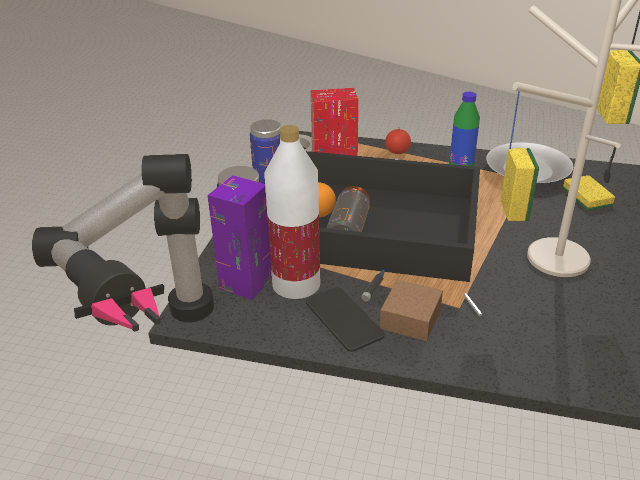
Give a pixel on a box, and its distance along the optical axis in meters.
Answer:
(411, 309), 1.145 meters

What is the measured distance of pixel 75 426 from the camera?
199.3 cm

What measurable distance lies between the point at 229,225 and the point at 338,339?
0.262m

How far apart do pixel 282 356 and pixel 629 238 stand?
0.742 meters

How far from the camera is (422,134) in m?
3.465

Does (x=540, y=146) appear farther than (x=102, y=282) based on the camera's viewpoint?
Yes

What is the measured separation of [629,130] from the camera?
346.3cm

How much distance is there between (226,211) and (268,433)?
100.5cm

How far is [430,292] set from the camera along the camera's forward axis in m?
1.180

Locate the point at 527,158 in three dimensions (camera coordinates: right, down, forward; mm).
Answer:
(332, -131, 1114)

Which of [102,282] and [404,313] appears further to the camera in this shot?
[404,313]

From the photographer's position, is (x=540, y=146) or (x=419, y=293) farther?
(x=540, y=146)

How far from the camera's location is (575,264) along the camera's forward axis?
50.60 inches

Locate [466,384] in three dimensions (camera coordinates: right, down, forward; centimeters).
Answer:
(22.5, 22.1, 106.6)

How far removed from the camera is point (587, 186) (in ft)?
4.893

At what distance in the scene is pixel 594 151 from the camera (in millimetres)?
3290

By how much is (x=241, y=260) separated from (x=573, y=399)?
1.883 ft

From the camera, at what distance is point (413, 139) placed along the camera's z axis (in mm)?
3422
